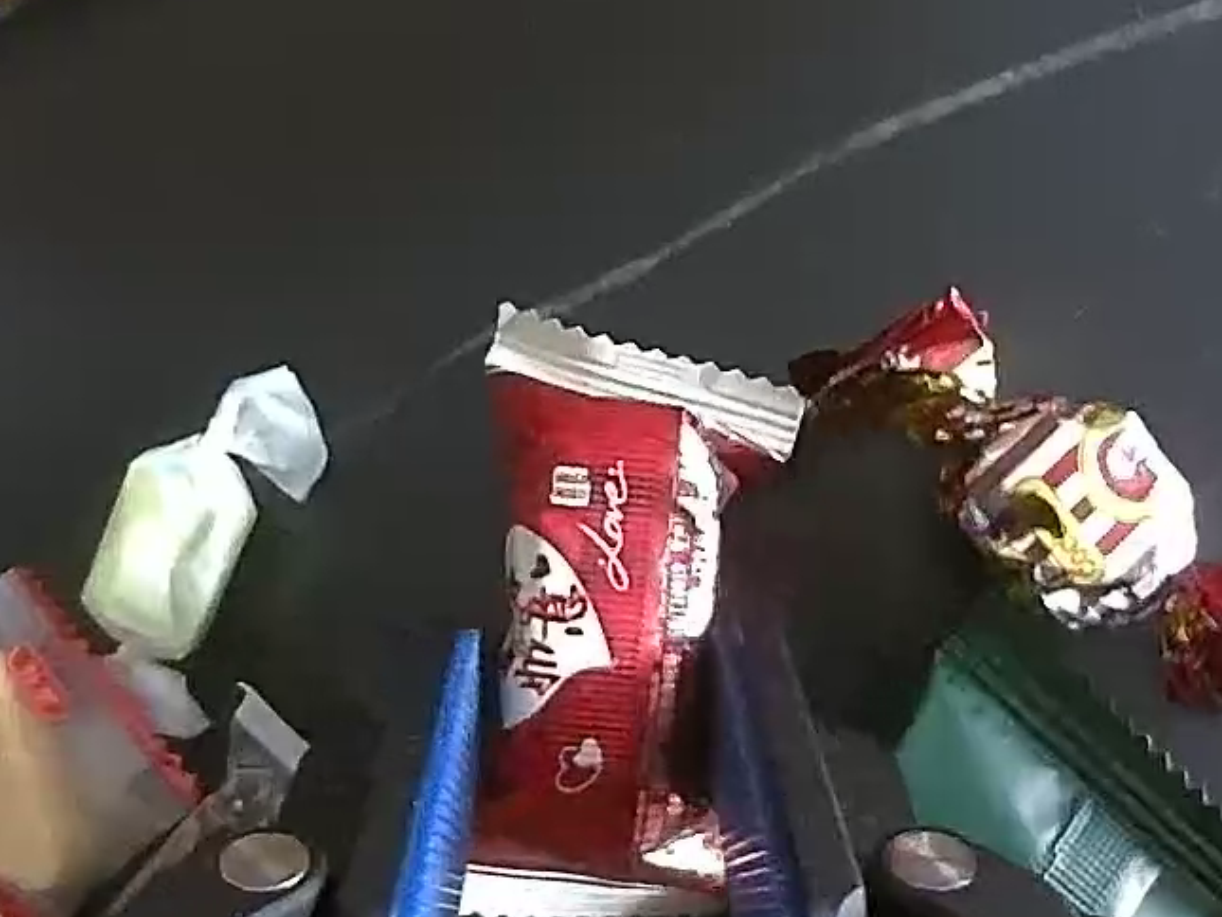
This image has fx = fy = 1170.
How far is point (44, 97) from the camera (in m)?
0.17
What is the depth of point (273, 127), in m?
0.16
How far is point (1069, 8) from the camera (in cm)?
13.8
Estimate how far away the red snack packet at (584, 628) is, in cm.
12.1
